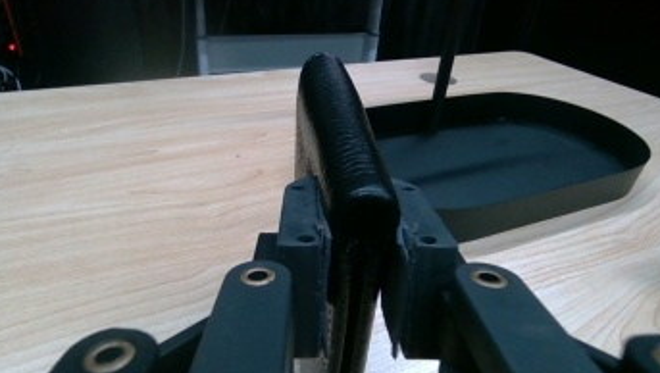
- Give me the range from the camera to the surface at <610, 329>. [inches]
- 9.0 inches
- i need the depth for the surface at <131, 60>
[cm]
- 146.1 centimetres
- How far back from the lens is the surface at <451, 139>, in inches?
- 15.8 inches
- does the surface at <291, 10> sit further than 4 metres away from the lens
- no
